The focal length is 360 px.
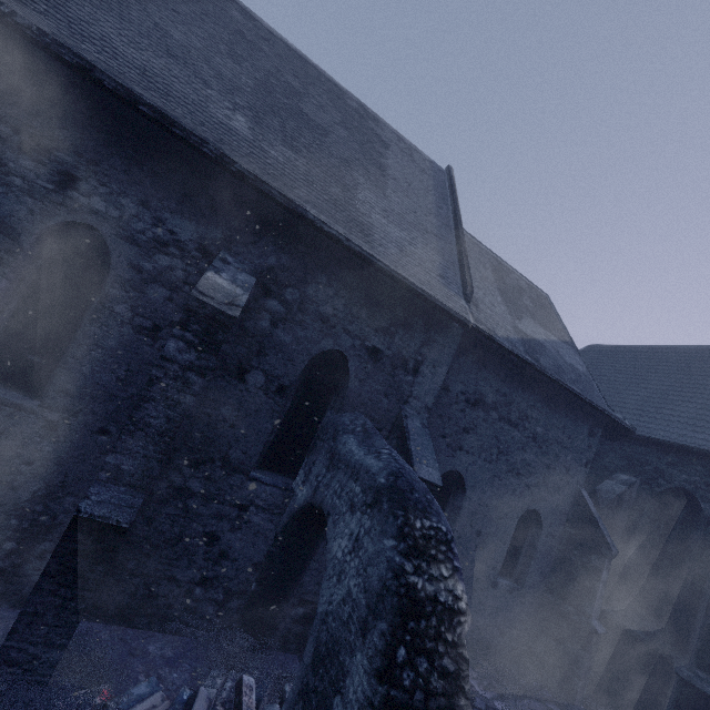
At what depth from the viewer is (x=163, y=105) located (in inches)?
212

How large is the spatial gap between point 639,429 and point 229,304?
13001 millimetres

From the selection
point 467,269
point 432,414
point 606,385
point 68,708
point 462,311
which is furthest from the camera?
point 606,385

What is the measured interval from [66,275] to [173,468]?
340 centimetres

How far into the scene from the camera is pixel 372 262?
256 inches

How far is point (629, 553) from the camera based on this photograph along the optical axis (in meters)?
10.4

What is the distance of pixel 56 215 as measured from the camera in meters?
5.06

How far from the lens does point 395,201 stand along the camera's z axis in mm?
8734

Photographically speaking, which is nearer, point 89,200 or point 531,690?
point 89,200

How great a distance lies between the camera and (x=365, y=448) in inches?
205

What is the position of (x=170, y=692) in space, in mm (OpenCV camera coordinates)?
(-2518, 4605, 4840)

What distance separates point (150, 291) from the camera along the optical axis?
552 cm

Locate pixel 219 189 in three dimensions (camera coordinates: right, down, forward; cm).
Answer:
(-225, -274, 587)

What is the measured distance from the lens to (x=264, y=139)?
6742 mm

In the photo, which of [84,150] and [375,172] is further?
[375,172]

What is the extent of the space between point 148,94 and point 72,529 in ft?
19.8

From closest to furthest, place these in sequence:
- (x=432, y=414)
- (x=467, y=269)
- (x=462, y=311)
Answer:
(x=462, y=311) < (x=432, y=414) < (x=467, y=269)

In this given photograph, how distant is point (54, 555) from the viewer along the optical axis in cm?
402

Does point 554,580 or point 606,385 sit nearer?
point 554,580

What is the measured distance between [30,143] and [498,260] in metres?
12.7

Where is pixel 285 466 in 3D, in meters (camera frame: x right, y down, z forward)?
(-1.32, 2.12, 6.76)

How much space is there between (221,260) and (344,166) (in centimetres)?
419

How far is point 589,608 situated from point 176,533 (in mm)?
9769
